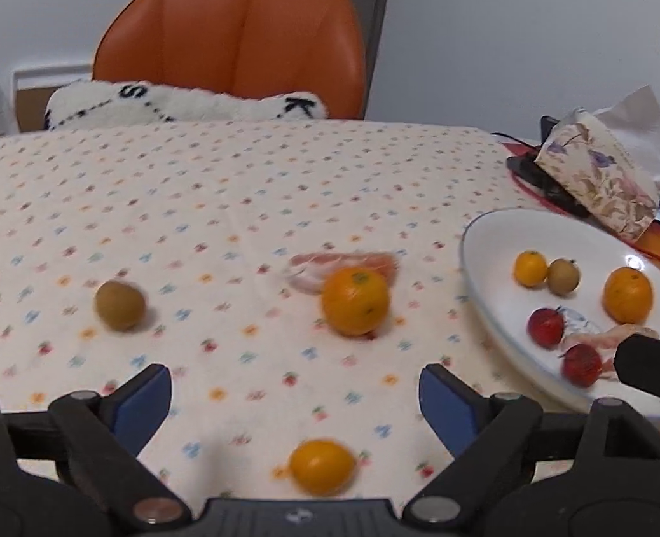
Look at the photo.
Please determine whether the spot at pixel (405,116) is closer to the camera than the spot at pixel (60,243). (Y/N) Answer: N
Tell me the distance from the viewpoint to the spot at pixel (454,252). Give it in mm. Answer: 355 mm
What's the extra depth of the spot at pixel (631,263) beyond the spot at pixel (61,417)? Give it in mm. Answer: 249 mm
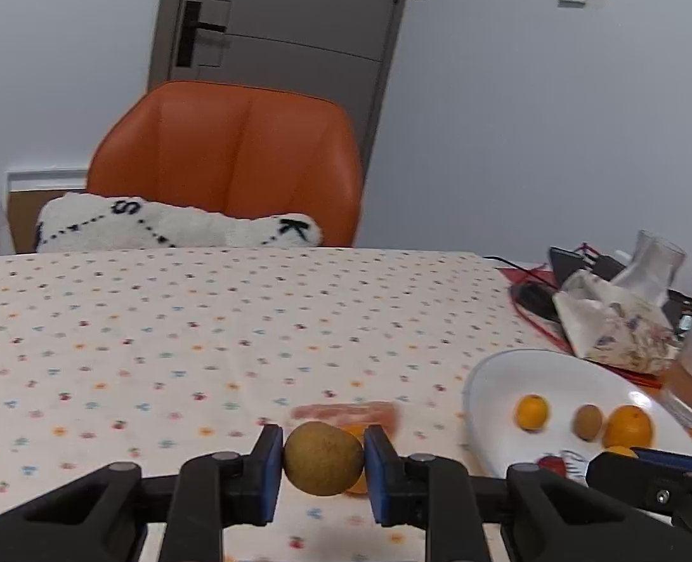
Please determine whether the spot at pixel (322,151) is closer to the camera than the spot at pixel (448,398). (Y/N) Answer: N
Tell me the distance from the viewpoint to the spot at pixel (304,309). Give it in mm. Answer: 418 mm
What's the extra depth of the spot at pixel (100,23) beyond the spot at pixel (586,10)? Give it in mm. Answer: 313 mm
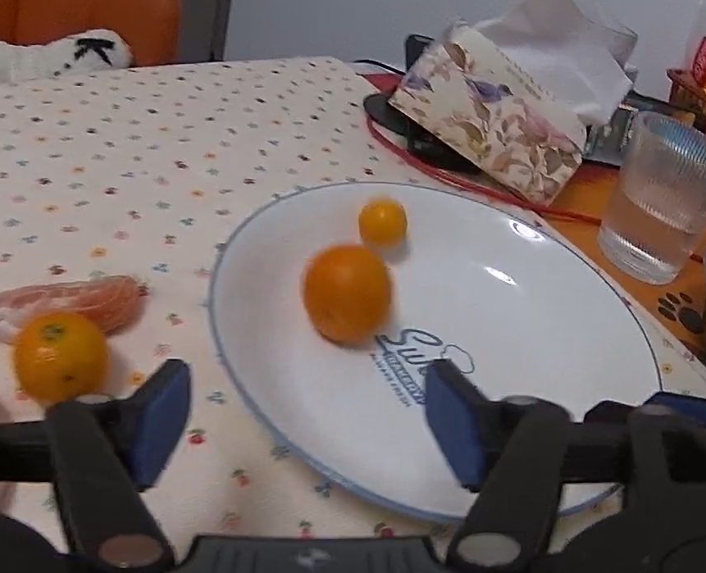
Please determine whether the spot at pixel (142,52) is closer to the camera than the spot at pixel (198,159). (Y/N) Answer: N
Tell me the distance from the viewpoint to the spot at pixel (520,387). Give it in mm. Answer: 284 mm
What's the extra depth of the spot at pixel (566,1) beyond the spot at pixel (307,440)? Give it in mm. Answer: 160 mm
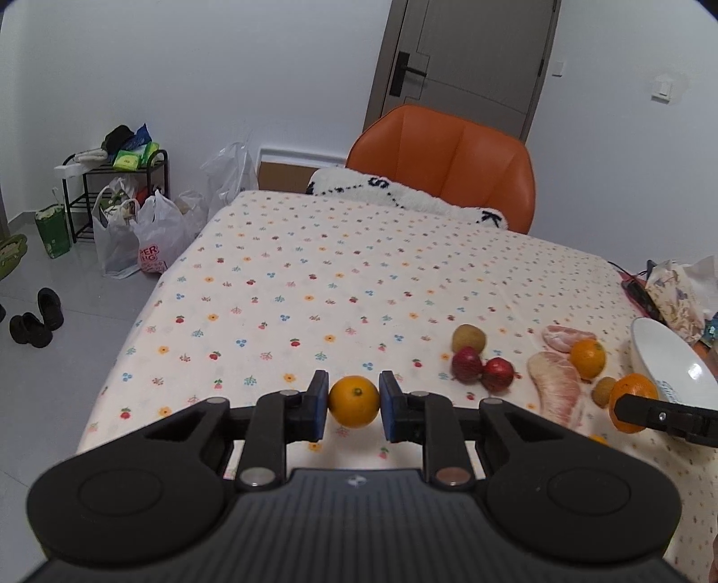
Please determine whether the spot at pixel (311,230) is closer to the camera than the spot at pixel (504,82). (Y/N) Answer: Y
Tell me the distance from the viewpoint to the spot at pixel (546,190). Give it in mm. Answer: 1392 mm
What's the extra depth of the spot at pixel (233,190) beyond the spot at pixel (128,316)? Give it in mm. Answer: 217 mm
